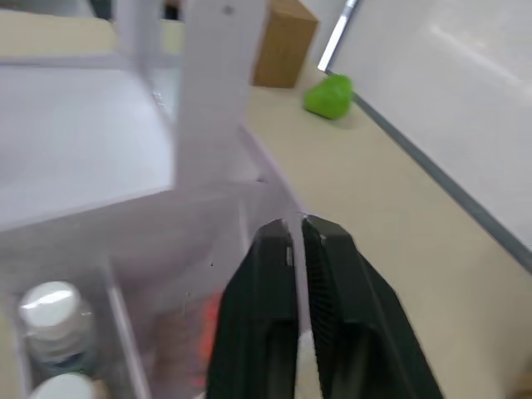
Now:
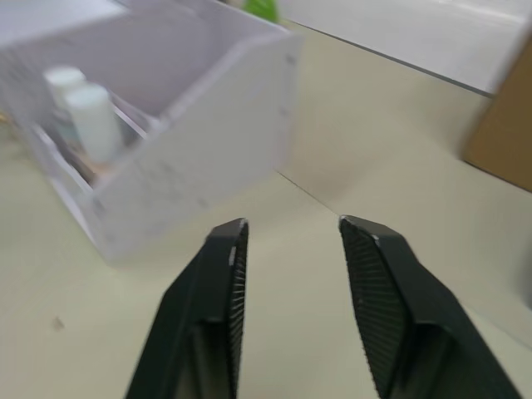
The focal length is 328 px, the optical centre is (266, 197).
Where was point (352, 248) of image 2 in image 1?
on the gripper
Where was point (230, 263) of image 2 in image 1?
on the gripper
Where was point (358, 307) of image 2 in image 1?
on the gripper
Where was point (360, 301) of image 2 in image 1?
on the gripper
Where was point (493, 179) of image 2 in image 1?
out of view
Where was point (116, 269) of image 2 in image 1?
out of view
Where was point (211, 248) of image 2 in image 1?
on the gripper
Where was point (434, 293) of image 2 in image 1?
on the gripper
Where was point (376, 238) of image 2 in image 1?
on the gripper
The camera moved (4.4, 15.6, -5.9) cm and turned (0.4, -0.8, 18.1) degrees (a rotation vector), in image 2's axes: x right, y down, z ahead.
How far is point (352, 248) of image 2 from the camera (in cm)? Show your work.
Same point in image 1: it moves with the camera, so can't triangulate
Estimated depth ~ 8.9 cm
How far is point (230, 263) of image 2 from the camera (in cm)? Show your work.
Same point in image 1: it moves with the camera, so can't triangulate
Estimated depth ~ 6.9 cm
